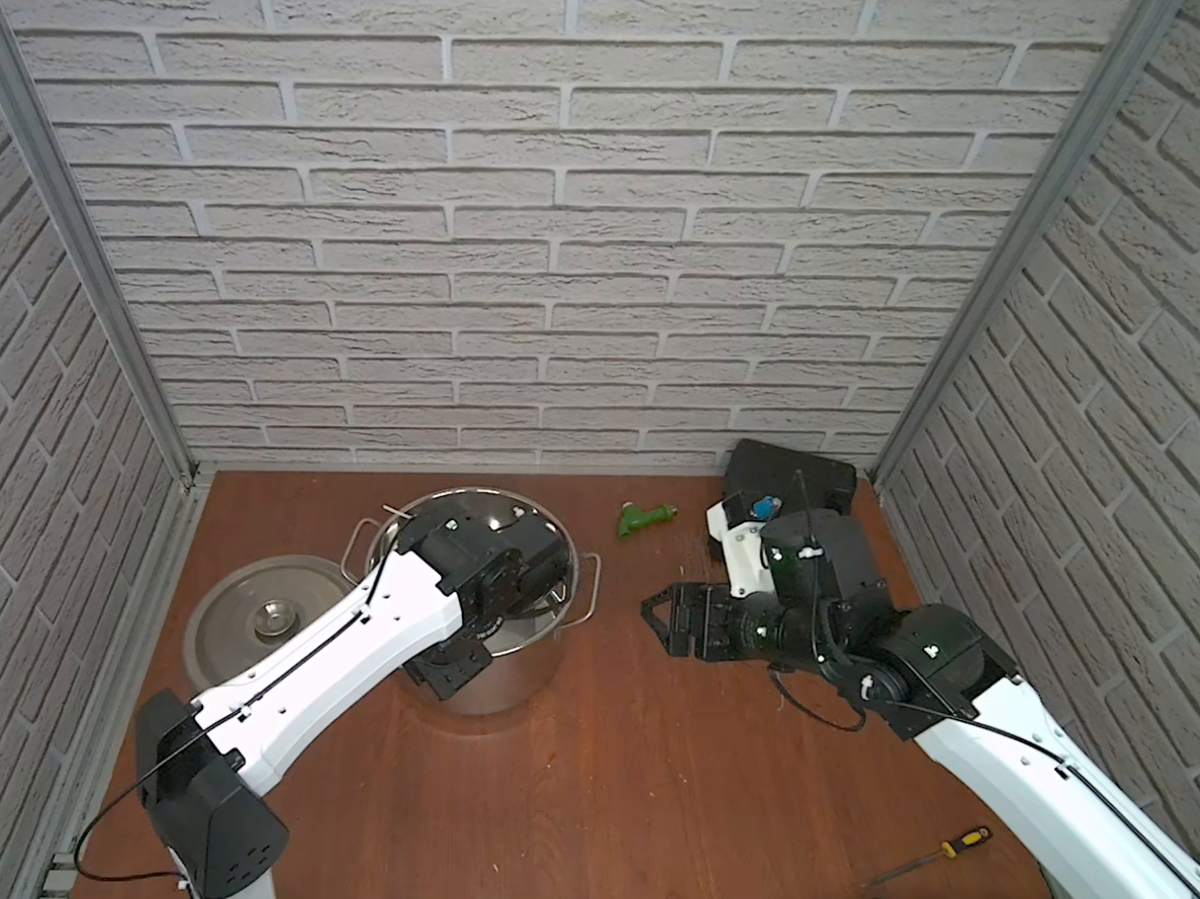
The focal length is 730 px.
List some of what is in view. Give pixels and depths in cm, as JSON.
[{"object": "green plastic tap", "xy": [632, 517], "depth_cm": 115.5}]
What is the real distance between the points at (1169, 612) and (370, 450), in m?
1.050
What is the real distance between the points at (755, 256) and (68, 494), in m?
0.952
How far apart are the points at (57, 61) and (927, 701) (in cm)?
103.3
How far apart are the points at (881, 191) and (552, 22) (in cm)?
45.3
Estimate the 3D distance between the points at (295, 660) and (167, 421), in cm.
84.1
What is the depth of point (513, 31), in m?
0.773
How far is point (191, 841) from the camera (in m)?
0.453
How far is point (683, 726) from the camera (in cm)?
95.0
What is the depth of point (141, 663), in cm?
102.0
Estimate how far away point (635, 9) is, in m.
0.759
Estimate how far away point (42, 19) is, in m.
0.768
